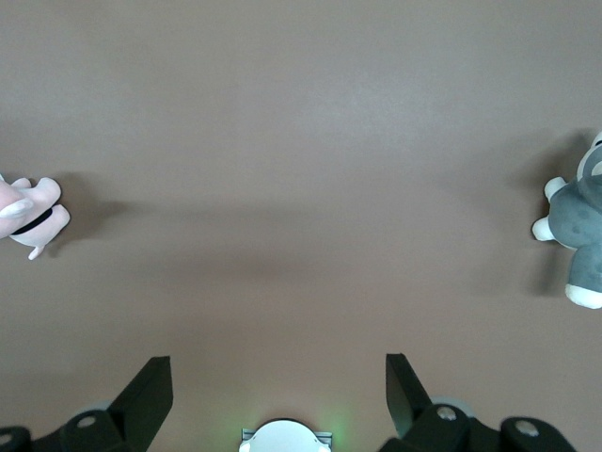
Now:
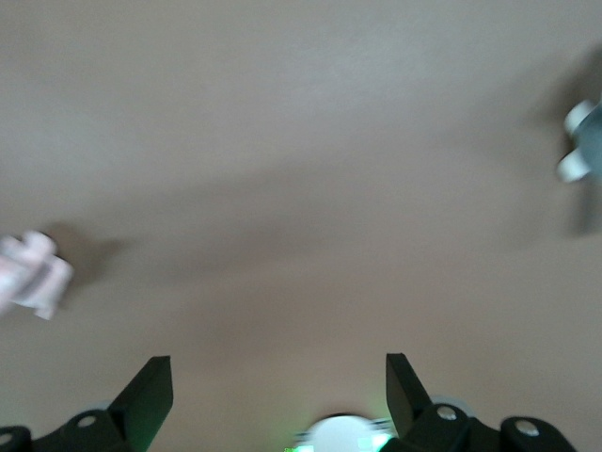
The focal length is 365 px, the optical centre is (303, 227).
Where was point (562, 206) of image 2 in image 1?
[529, 264]
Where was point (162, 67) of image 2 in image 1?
[205, 58]
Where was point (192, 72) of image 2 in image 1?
[230, 70]
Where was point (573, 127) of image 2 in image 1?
[549, 195]
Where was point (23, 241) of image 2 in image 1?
[34, 183]
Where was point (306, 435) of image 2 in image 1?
[252, 435]
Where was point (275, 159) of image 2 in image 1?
[284, 162]
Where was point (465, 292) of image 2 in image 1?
[429, 324]
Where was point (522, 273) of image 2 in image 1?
[484, 318]
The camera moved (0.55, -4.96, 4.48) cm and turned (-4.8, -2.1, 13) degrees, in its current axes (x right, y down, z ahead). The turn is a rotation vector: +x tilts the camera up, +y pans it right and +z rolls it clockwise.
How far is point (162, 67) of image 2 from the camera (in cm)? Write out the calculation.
Same point in image 1: (205, 58)
Lens distortion: small
With the camera's turn undone = (205, 58) rotated by (4.8, 2.1, -13) degrees = (176, 48)
Disparity in y = 48 - 67 = -19 px
Pixels from centre = 48 - 227 = -179 px
Depth = (focal length · move down - pixels from centre · move ahead) / disparity = (365 · (-4.96) - (-179) · 4.48) / (-19) = (-1810.4 - (-801.92)) / (-19) = -1008.48 / (-19) = 53.1 cm
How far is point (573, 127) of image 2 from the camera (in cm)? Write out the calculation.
Same point in image 1: (549, 195)
Lens distortion: small
With the camera's turn undone = (549, 195) rotated by (4.8, 2.1, -13) degrees = (556, 104)
Disparity in y = 104 - 127 = -23 px
Pixels from centre = 104 - 227 = -123 px
Depth = (focal length · move down - pixels from centre · move ahead) / disparity = (365 · (-4.96) - (-123) · 4.48) / (-23) = (-1810.4 - (-551.04)) / (-23) = -1259.36 / (-23) = 54.8 cm
